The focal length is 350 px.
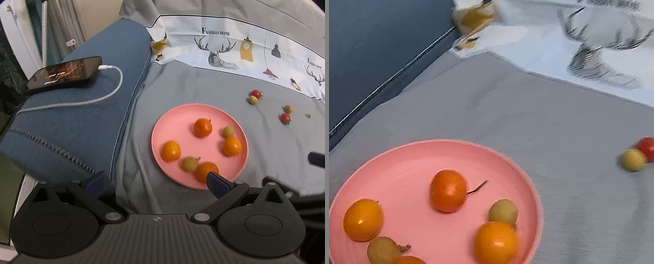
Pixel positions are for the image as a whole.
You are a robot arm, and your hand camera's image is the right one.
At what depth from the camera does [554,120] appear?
46.0 cm

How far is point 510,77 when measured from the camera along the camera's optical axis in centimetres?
53.4

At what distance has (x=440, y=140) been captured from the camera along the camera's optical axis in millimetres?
380

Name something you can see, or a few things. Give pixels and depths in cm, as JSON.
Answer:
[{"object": "pink plate", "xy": [413, 162], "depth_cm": 37.2}]

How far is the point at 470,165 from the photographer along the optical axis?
14.56 inches

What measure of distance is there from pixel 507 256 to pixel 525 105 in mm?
252

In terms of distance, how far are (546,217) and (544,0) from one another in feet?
1.535

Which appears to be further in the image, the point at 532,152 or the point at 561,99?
the point at 561,99

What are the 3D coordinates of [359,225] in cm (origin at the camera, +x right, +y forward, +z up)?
(-12.0, 29.0, -7.9)

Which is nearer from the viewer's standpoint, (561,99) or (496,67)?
(561,99)

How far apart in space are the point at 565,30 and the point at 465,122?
12.80 inches

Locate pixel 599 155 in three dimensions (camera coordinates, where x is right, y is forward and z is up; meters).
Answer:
(0.130, 0.408, -0.026)

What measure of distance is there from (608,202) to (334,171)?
29.2 centimetres

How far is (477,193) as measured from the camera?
13.60 inches

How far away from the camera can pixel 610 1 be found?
592 mm

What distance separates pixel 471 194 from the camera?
13.57 inches

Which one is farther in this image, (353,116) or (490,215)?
(353,116)

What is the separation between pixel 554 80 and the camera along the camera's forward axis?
0.543 metres
